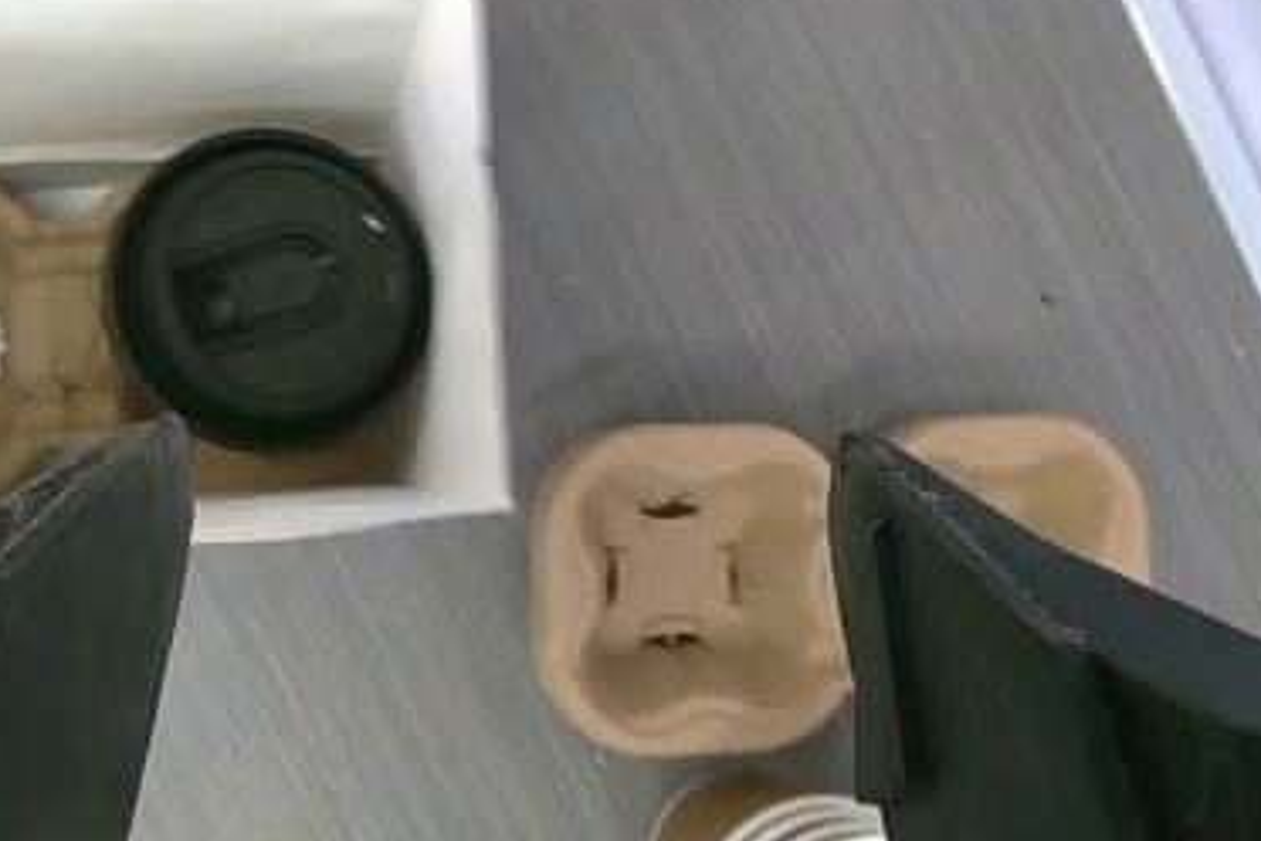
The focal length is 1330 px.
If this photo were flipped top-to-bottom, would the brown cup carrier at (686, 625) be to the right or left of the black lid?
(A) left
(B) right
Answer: (B)
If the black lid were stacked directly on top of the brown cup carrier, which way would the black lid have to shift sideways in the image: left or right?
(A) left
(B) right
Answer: (B)
